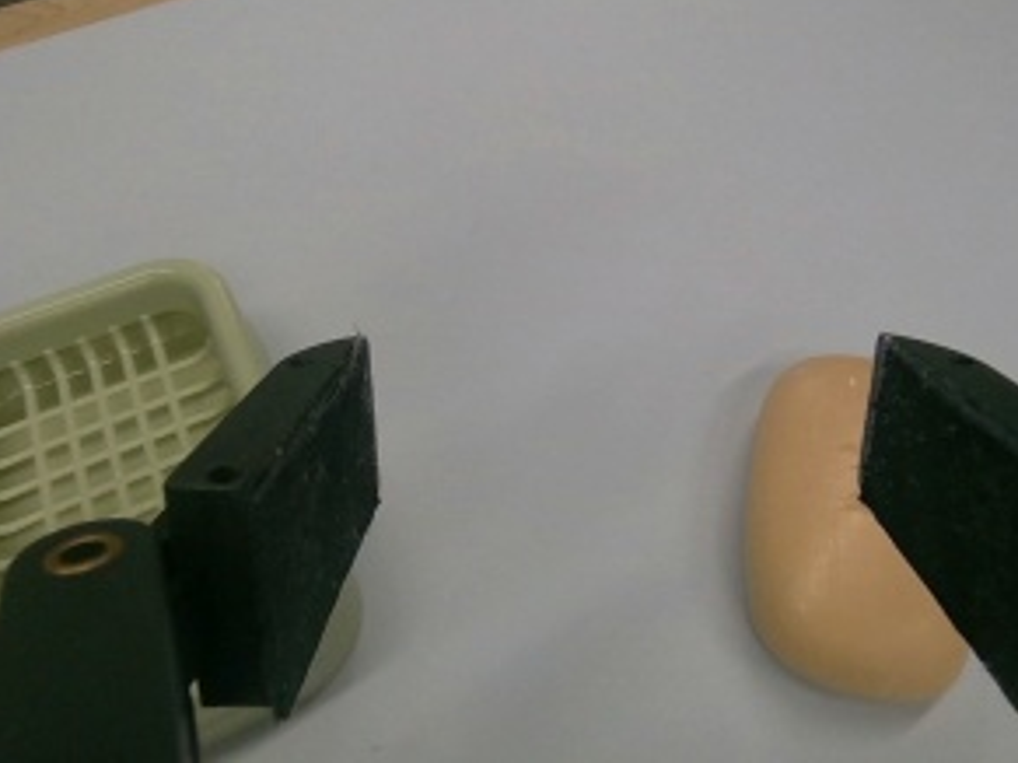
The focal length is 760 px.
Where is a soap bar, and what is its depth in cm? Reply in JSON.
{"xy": [855, 624], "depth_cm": 17.2}
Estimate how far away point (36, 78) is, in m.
0.31
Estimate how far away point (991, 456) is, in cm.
7.7
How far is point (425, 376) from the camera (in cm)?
23.4
